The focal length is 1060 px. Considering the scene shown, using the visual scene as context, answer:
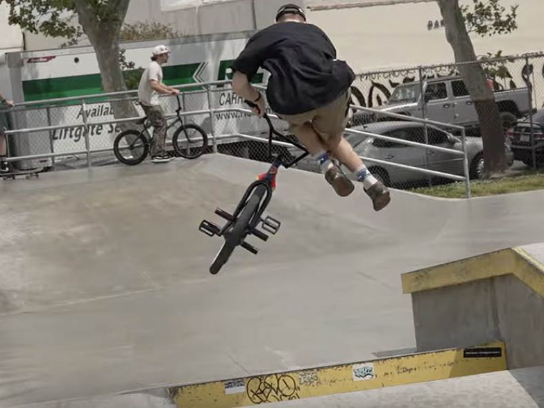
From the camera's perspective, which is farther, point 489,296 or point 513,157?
point 513,157

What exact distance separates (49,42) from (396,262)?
3050 cm

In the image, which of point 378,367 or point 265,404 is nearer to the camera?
point 265,404

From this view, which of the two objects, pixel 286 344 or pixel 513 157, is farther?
pixel 513 157

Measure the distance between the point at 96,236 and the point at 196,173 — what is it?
3.00m

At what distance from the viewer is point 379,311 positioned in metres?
8.94

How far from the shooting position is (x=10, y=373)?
7.71 m

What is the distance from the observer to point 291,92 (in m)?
6.41

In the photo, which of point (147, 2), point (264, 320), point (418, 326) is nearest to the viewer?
point (418, 326)

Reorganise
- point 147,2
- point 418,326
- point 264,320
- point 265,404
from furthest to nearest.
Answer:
1. point 147,2
2. point 264,320
3. point 418,326
4. point 265,404

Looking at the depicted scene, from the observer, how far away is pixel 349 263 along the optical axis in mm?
11109

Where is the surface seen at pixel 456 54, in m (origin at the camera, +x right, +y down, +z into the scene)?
(3.77, -3.05, 21.53)

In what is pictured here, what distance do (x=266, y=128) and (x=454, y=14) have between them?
4.56 m

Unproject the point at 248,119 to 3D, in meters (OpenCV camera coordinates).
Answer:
(-0.49, -1.76, 22.06)

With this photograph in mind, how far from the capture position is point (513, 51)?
38369mm

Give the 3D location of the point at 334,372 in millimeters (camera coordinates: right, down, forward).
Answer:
(352, 942, 5918)

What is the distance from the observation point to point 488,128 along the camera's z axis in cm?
2084

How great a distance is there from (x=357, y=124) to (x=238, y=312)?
507 inches

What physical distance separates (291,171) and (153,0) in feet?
86.2

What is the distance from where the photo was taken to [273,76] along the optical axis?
642 centimetres

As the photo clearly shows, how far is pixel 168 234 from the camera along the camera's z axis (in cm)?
1208

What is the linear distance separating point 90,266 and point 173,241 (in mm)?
1117

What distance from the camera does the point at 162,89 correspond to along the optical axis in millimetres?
15142
